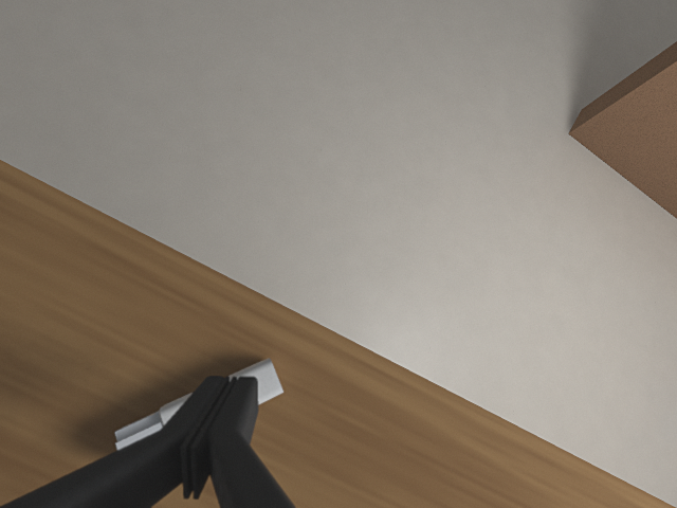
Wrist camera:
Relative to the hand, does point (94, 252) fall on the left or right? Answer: left
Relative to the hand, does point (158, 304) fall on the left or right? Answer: left
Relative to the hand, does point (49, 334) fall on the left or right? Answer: left
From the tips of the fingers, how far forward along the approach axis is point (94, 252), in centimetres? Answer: 3.7 cm
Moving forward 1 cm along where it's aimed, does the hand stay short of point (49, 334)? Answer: yes
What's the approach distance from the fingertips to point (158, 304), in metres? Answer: 0.034 m
